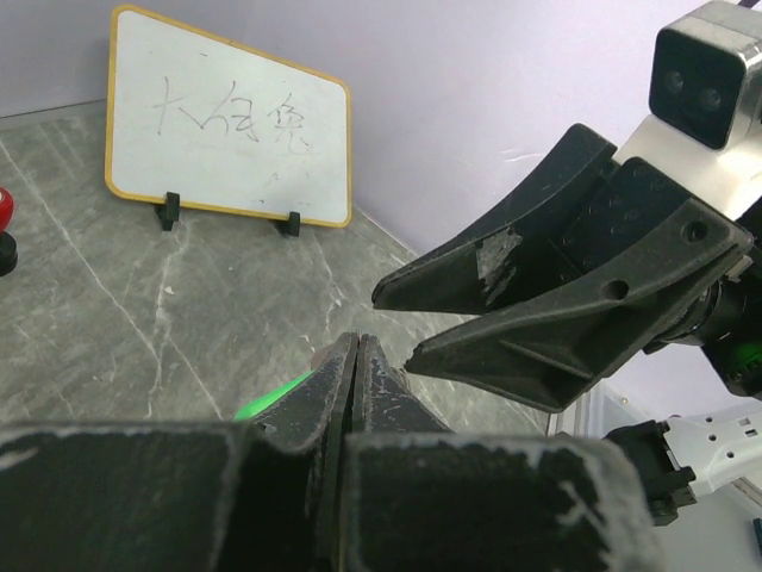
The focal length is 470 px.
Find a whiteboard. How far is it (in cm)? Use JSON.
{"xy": [220, 124], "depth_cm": 54.5}
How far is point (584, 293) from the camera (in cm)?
17.2
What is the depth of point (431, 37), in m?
0.632
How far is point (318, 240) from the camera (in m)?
0.634
